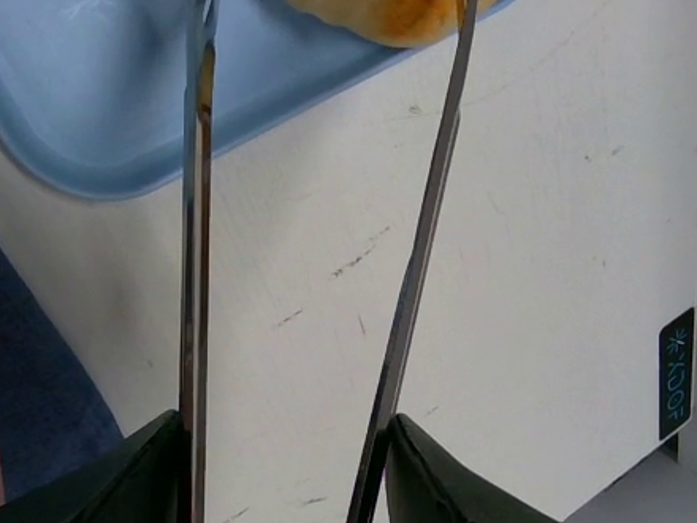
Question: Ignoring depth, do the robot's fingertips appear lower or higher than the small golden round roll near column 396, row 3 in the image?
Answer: lower

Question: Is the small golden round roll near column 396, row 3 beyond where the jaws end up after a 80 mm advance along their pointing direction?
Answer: yes

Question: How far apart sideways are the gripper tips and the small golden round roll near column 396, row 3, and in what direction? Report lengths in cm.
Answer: right 3.2

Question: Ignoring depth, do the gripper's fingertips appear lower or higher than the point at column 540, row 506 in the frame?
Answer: higher

